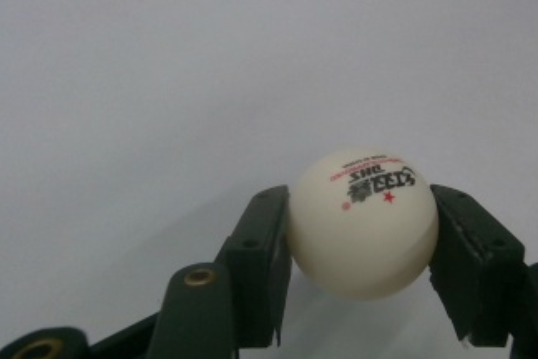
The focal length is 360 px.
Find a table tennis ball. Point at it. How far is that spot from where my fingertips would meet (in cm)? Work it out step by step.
Where the fingertips would meet: at (356, 213), depth ~ 11.2 cm
Table tennis ball: at (364, 216), depth ~ 6.5 cm
Forward = object depth - fingertip depth = 6.5 - 11.2 = -4.7 cm
Right of the fingertips ~ -0.3 cm
Down from the fingertips ~ -0.2 cm
Total distance = sqrt(forward**2 + right**2 + down**2) = sqrt((-4.7)**2 + (-0.3)**2 + (-0.2)**2) = 4.7 cm
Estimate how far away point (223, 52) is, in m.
0.187
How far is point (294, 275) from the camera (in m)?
0.130
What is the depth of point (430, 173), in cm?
16.6
